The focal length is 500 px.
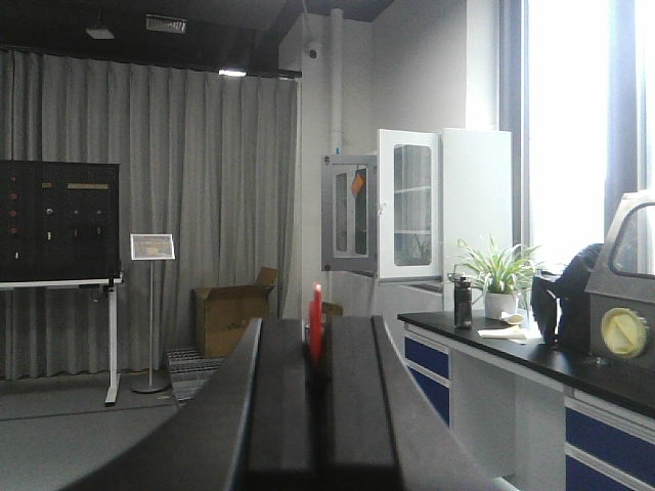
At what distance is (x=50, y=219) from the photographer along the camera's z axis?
3.216m

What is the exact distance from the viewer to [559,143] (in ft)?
9.755

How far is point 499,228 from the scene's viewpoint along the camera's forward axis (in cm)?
275.8

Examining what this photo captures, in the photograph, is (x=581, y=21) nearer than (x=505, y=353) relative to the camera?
No

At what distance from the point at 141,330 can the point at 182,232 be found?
83.6 centimetres

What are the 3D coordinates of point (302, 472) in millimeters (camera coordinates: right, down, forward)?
(-2, 35, 72)

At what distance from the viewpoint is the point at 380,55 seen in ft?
14.398

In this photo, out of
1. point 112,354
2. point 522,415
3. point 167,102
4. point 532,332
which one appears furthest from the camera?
point 167,102

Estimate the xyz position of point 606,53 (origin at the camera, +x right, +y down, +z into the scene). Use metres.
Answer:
(1.411, -0.826, 2.480)

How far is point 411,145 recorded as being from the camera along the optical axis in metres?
2.584

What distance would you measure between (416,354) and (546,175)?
1448 millimetres

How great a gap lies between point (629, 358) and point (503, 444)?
904 mm

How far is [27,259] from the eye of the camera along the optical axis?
3176 mm

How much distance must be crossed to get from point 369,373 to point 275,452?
2.3 centimetres

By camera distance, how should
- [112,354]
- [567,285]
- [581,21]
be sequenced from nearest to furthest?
1. [567,285]
2. [581,21]
3. [112,354]

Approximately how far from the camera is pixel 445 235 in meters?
2.624

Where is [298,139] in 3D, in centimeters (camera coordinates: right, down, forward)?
(-15.5, -73.5, 442.5)

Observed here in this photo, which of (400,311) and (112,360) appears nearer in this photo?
(400,311)

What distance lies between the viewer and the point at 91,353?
384.8 cm

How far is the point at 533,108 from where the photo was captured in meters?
3.160

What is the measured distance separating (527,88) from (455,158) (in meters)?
0.924

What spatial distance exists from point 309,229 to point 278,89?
1248 millimetres

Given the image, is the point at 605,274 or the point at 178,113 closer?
the point at 605,274
